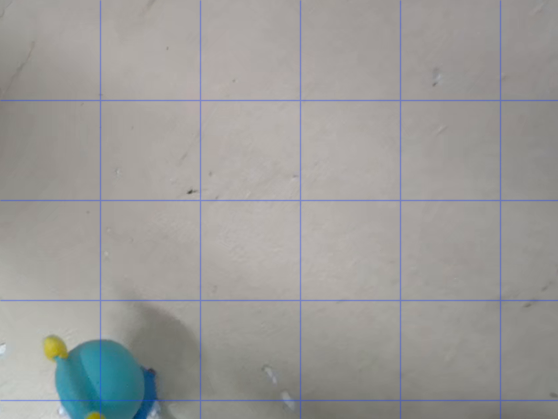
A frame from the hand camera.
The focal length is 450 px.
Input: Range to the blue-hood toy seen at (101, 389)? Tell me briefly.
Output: I'd say 0.123 m.
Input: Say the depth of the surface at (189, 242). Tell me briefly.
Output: The depth is 0.179 m.
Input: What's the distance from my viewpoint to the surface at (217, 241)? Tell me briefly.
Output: I'd say 0.177 m.
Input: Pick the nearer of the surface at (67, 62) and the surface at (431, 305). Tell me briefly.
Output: That's the surface at (431, 305).
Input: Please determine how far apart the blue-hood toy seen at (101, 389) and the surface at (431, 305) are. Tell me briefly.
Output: Just about 0.106 m.
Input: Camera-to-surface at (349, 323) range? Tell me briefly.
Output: I'd estimate 0.159 m.
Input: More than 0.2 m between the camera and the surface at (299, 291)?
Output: no
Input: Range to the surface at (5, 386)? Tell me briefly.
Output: 0.170 m, roughly.
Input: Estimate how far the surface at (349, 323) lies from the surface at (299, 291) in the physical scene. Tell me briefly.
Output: It comes to 0.019 m.
